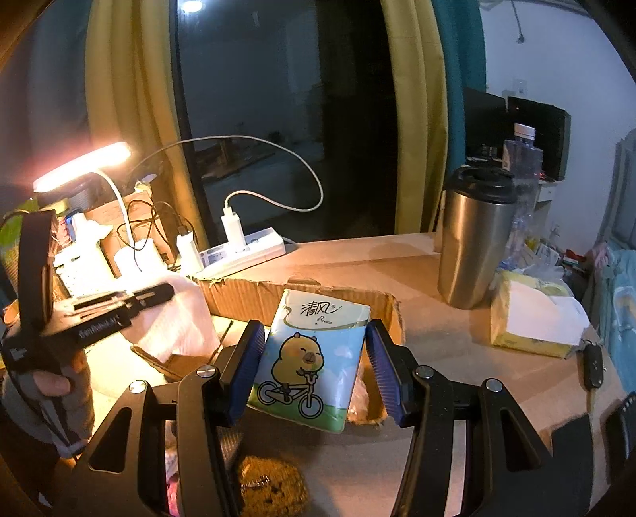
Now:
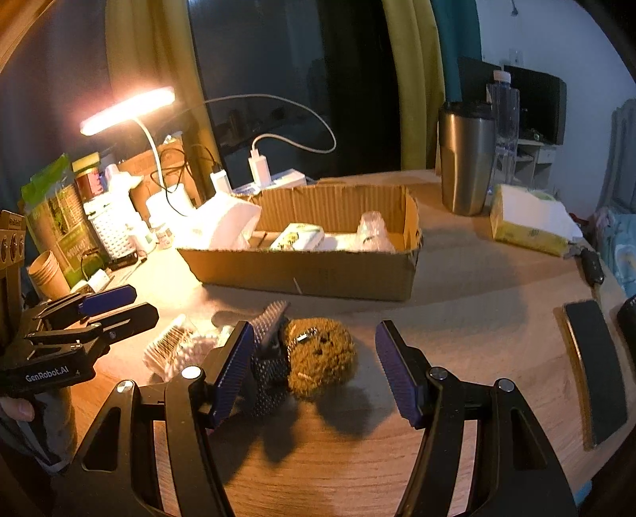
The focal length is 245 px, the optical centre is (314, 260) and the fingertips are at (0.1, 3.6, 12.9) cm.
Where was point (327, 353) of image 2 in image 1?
[277, 504]
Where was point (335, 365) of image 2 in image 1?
[284, 515]
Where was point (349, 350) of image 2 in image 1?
[299, 502]
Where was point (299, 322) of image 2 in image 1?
[253, 463]
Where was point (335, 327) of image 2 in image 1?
[288, 477]
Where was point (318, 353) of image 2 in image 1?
[269, 502]
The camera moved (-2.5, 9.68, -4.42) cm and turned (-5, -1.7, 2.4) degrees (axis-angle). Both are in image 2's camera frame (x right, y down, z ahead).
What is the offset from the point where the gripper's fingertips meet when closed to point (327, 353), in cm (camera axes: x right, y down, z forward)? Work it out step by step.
Same point in image 1: (277, 504)
Lens distortion: too large to triangulate
Estimated depth ≈ 16.5 cm
Right of the camera ≈ 0.9 cm
Down from the camera ≈ 6.6 cm
Offset = (right, down, depth) - fingertips = (0.9, 6.6, 16.5) - (0.1, 3.6, 12.9) = (0.8, 3.0, 3.6) cm
Between the fingers? no
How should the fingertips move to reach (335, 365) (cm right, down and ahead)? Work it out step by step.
Same point in image 1: (284, 515)
Lens distortion: too large to triangulate
Estimated depth ≈ 15.8 cm
Right of the camera ≈ 1.4 cm
Down from the camera ≈ 7.3 cm
Offset = (right, down, depth) - fingertips = (1.4, 7.3, 15.8) - (0.1, 3.6, 12.9) = (1.3, 3.7, 2.9) cm
Between the fingers? no
